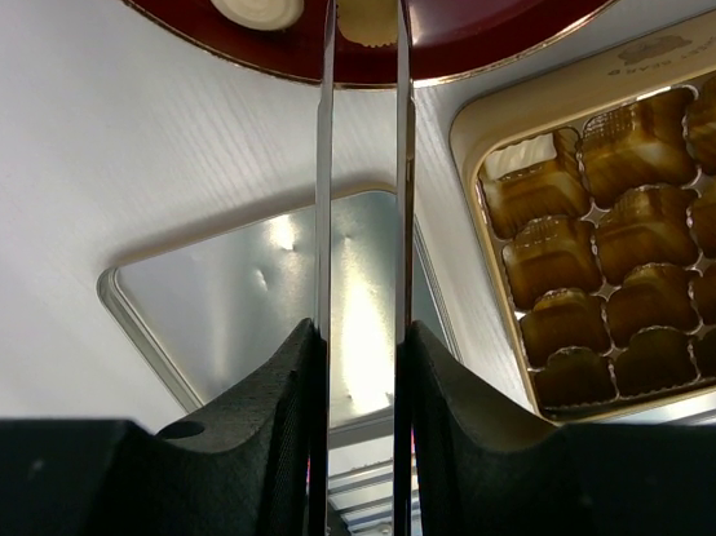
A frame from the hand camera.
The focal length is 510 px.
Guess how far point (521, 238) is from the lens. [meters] Around 0.26 m.
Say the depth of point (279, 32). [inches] 9 in.
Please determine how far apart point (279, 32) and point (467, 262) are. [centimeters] roughly 16 cm
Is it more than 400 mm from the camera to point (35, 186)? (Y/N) N.
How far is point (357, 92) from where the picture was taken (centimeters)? Roughly 24 cm.
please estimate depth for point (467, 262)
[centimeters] Its depth is about 29 cm.
